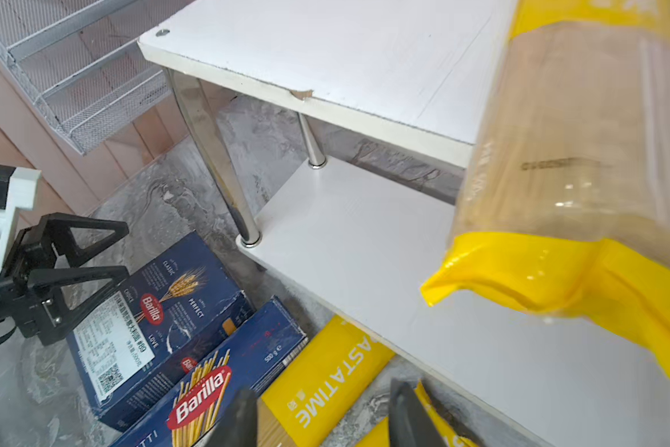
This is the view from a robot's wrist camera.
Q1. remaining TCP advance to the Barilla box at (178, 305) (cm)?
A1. 30.9 centimeters

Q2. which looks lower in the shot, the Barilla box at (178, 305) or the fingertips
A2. the fingertips

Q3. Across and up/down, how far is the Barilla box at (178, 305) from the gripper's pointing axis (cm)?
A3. left 18.4 centimeters; down 25.3 centimeters

